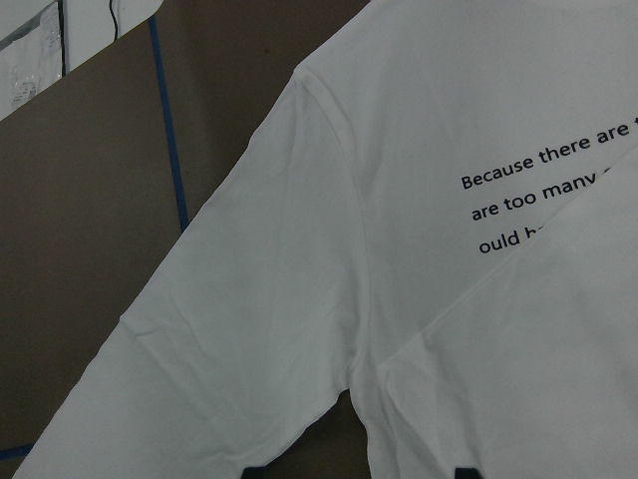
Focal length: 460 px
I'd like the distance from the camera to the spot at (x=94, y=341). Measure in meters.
0.452
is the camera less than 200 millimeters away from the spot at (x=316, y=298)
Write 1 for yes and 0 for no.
0
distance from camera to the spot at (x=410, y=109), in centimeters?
34.1
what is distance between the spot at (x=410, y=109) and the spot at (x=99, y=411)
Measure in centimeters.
38.9
